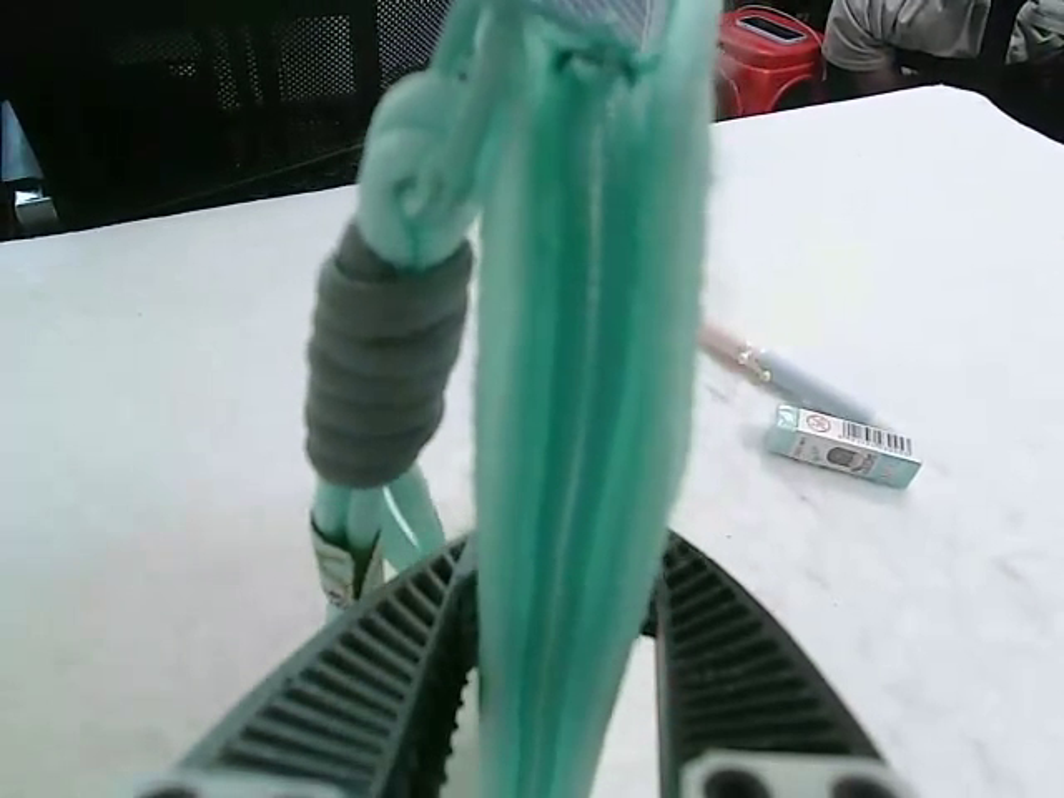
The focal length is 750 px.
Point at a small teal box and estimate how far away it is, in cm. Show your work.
Position in the image: (843, 446)
Opposite edges: (838, 471), (851, 421)
Size in the image = √((851 - 838)² + (471 - 421)²) = 52 px
Physical size ≈ 2.2 cm
Depth = focal length × physical size / size in the image = 750 × 2.2 / 52 = 31.7 cm
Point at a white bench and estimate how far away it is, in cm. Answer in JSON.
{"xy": [168, 418], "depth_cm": 31.6}
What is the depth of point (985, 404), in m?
0.35
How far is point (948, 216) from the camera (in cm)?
46.6
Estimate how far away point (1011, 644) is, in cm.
26.3
